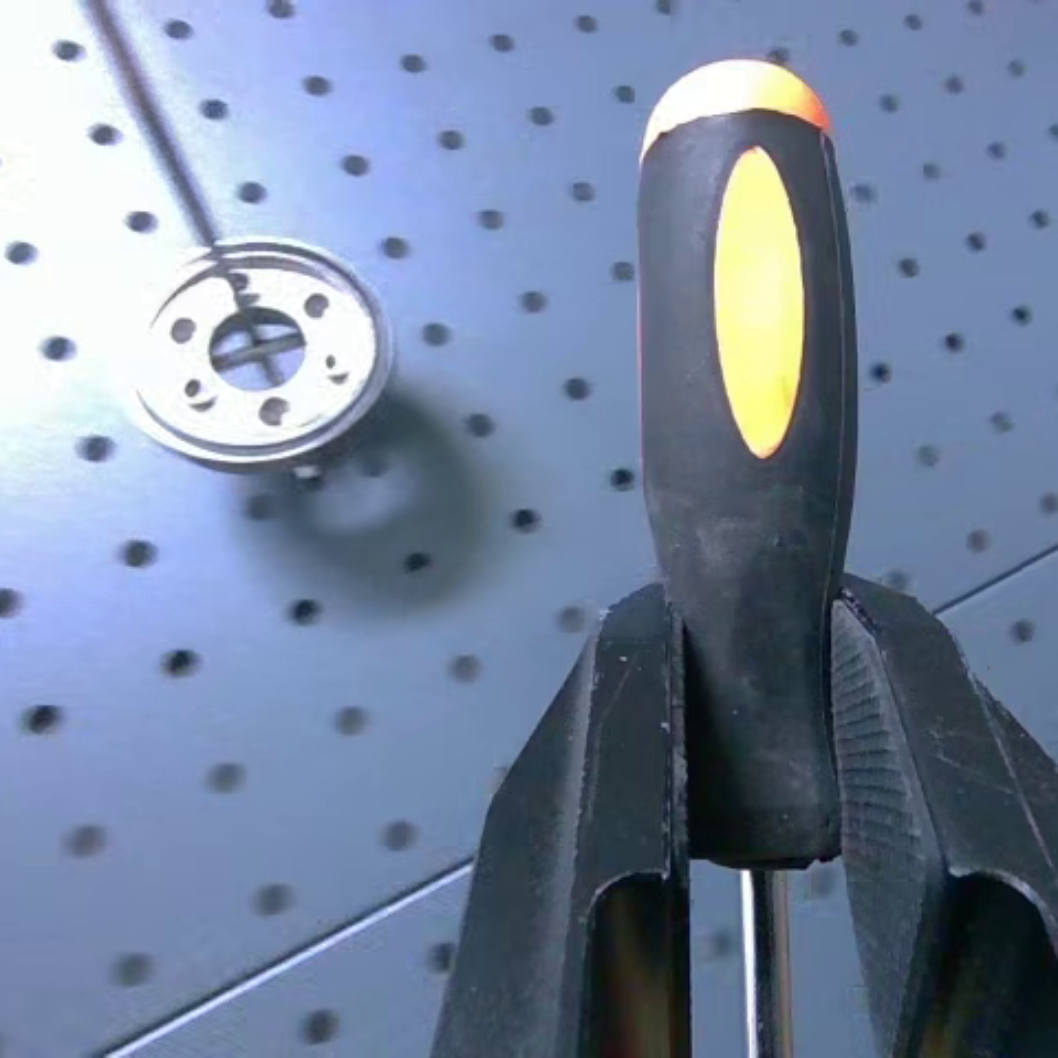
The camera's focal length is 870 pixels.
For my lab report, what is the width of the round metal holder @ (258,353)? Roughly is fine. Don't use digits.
Five centimetres
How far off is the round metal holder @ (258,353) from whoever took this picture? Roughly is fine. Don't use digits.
Eighteen centimetres
